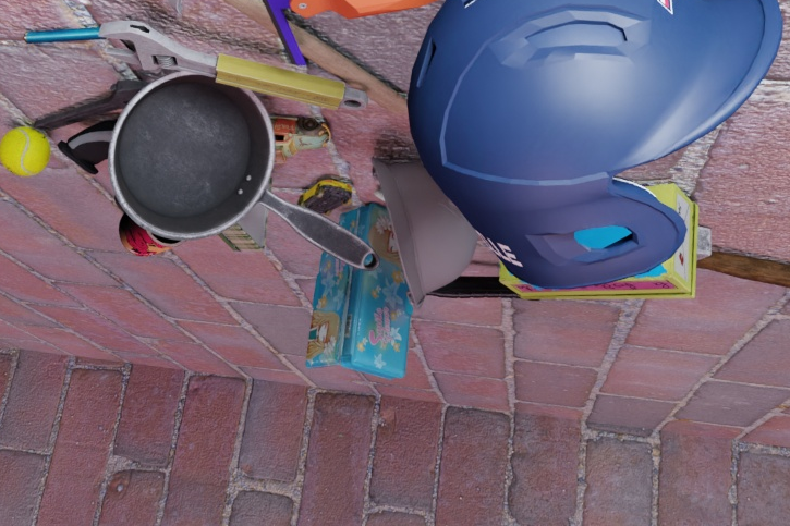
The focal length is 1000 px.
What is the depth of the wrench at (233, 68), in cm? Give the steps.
Edges: (99, 29), (364, 107)
True span parallel to the image plane ≈ 27.2 cm
Apparent span = √((364 − 99)² + (107 − 29)²) = 276 px
Distance from the camera = focal length × true span / apparent span = 1000 × 27.2 / 276 = 98.6 cm
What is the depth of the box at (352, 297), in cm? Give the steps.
Edges: (375, 202), (355, 371)
True span parallel to the image plane ≈ 23.8 cm
Apparent span = √((375 − 355)² + (371 − 202)²) = 170 px
Distance from the camera = focal length × true span / apparent span = 1000 × 23.8 / 170 = 140.0 cm
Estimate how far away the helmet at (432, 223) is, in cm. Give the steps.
Edges: (378, 158), (420, 304)
True span parallel to the image plane ≈ 18.4 cm
Apparent span = √((420 − 378)² + (304 − 158)²) = 152 px
Distance from the camera = focal length × true span / apparent span = 1000 × 18.4 / 152 = 121.1 cm
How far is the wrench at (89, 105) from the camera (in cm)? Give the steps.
Edges: (42, 130), (146, 82)
True span parallel to the image plane ≈ 13.7 cm
Apparent span = √((146 − 42)² + (130 − 82)²) = 115 px
Distance from the camera = focal length × true span / apparent span = 1000 × 13.7 / 115 = 119.1 cm
